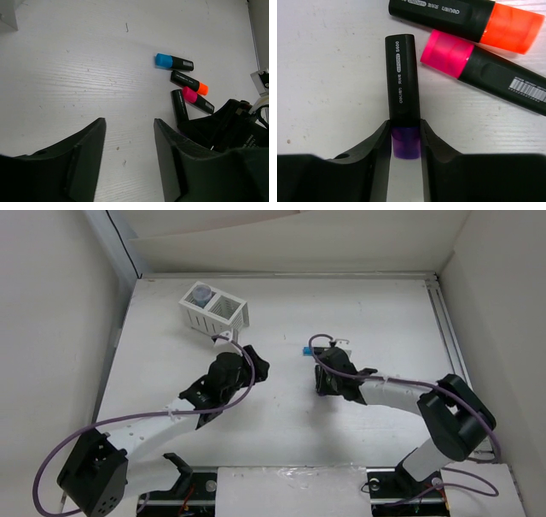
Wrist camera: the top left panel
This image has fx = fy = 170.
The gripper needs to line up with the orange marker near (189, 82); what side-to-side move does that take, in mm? 125 mm to the right.
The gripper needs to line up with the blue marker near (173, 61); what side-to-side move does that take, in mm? 85 mm to the right.
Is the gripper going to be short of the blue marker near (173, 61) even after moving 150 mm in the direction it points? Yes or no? Yes.
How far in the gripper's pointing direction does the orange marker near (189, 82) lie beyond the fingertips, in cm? 18.1 cm.
